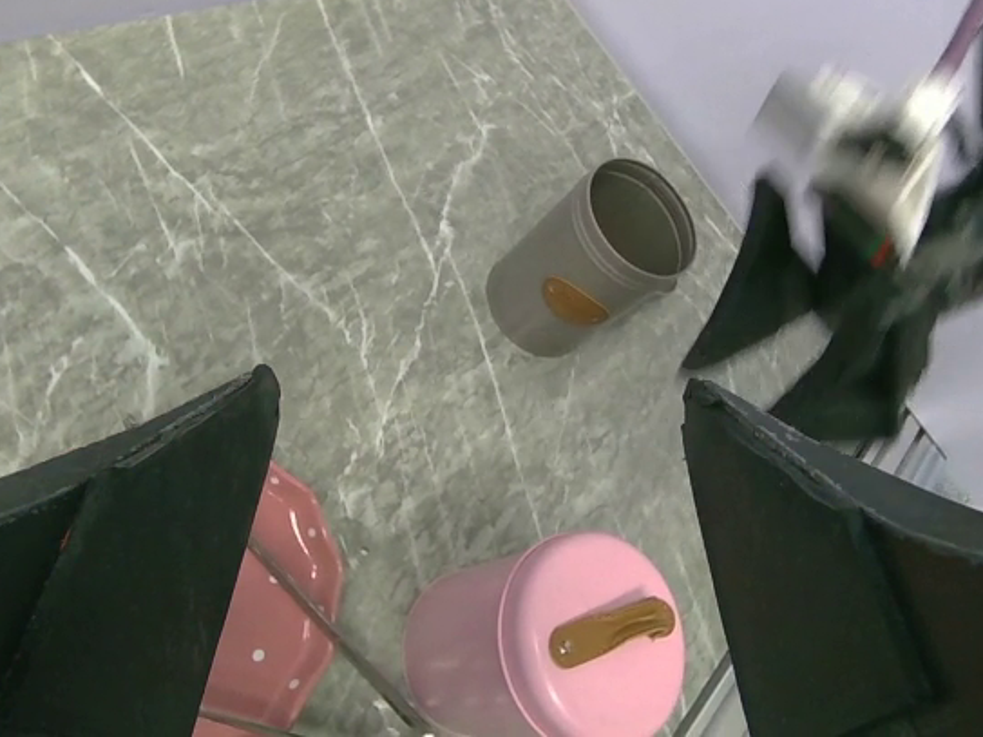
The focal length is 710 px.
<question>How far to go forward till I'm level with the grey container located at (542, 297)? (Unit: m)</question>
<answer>0.276 m</answer>
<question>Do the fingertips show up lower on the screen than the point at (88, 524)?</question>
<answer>no</answer>
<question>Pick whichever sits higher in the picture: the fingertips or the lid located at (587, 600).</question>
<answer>the fingertips</answer>
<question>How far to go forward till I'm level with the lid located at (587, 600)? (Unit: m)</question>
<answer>0.034 m</answer>
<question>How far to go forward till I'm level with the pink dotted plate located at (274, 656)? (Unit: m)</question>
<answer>0.023 m</answer>
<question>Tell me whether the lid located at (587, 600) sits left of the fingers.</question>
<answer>no</answer>
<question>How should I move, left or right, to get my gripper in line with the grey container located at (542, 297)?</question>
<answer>right</answer>
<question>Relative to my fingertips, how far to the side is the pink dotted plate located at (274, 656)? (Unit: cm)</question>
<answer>left: 13.3 cm</answer>
